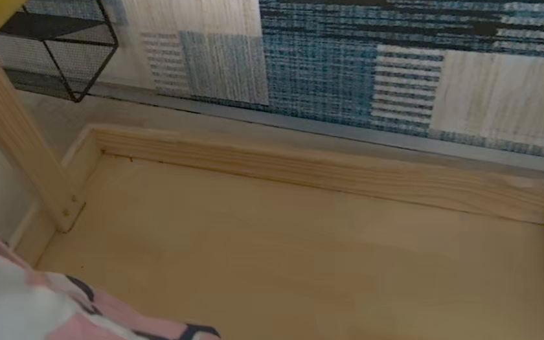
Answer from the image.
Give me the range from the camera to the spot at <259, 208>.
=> about 534 mm
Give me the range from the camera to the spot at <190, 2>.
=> about 573 mm
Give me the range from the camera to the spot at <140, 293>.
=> about 477 mm
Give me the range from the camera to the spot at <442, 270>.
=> about 477 mm
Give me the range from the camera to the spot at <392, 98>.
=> about 587 mm
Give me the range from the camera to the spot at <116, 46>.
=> about 632 mm
